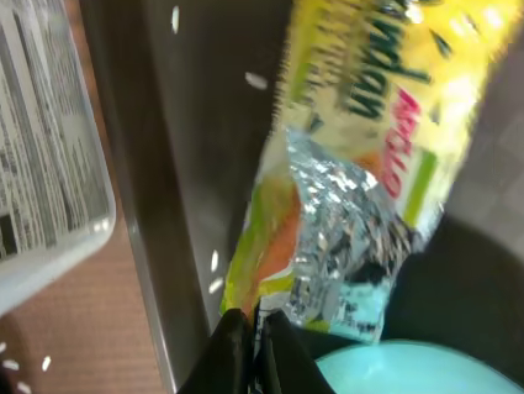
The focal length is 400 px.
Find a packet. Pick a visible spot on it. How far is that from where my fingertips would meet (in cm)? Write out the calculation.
Where the fingertips would meet: at (250, 329), depth ≈ 9.5 cm
Packet: at (403, 27), depth ≈ 9.1 cm
Ahead = object depth - fingertip depth = 9.1 - 9.5 = -0.4 cm
Right of the fingertips ≈ 3.5 cm
Down from the fingertips ≈ -7.0 cm
Straight-line distance = √(ahead² + right² + down²) = √((-0.4)² + 3.5² + (-7.0)²) = 7.8 cm
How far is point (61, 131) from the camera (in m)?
0.113
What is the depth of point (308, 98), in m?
0.098
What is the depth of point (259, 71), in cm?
12.6
